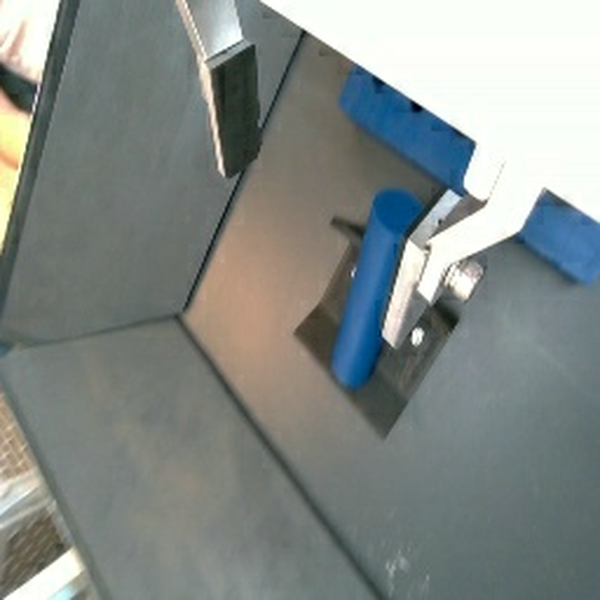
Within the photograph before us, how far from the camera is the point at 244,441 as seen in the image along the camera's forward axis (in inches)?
17.48

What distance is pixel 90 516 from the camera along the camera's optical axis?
0.407m

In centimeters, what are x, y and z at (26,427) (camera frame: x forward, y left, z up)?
(44.4, 32.6, -11.8)

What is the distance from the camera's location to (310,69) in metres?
0.403

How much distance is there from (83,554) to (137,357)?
0.177 m

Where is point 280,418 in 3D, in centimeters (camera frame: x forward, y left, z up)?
(44.1, 1.6, -10.7)

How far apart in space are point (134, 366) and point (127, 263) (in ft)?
0.334

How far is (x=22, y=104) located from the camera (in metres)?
0.745

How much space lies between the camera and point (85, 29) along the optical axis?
371 millimetres

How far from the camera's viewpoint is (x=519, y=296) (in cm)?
31.8

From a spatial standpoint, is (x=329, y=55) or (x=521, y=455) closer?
(x=521, y=455)

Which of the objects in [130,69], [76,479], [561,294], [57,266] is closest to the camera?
[561,294]

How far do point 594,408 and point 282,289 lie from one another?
0.302m

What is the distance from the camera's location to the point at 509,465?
1.072 feet

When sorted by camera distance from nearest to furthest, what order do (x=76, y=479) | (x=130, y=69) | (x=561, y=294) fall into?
(x=561, y=294) → (x=130, y=69) → (x=76, y=479)

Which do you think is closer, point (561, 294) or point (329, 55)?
point (561, 294)

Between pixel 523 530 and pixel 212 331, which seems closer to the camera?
pixel 523 530

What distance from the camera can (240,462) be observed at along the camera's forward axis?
1.422 feet

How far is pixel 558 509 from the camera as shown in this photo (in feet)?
1.019

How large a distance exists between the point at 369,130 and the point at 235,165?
0.209 meters

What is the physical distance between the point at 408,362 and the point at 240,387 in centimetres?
21.6

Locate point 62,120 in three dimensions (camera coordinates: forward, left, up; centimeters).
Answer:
(39.8, 25.4, 14.8)

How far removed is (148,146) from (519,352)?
41.5 cm
